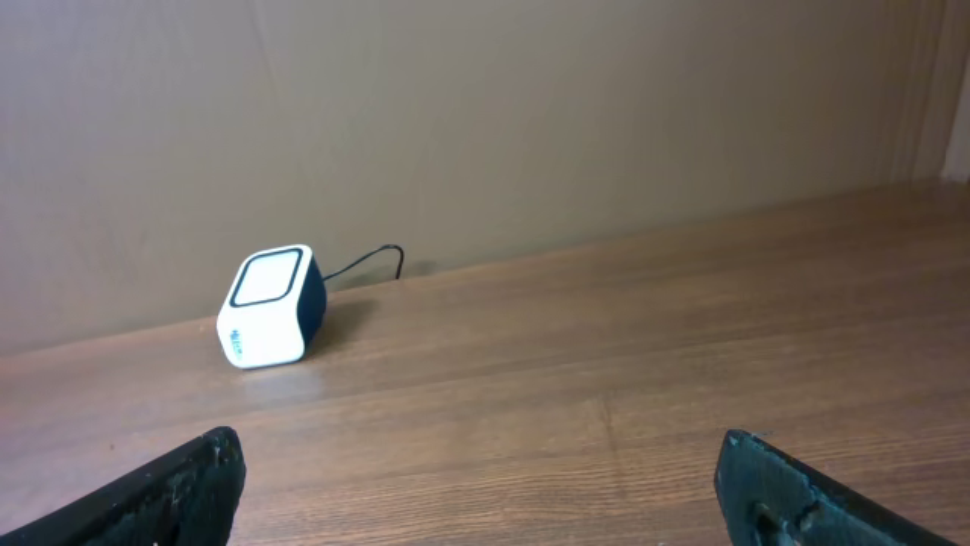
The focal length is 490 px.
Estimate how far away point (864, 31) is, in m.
0.53
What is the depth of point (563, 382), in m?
0.40
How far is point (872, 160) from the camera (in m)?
0.58
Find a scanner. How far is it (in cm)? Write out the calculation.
Pixel: (272, 308)
Edge pixels: (219, 316), (327, 298)
Apparent size = √((327 − 219)² + (316 − 298)²) = 109 px
True size ≈ 11.2 cm
Depth = focal length × true size ÷ apparent size = 490 × 11.2 ÷ 109 = 50.3 cm
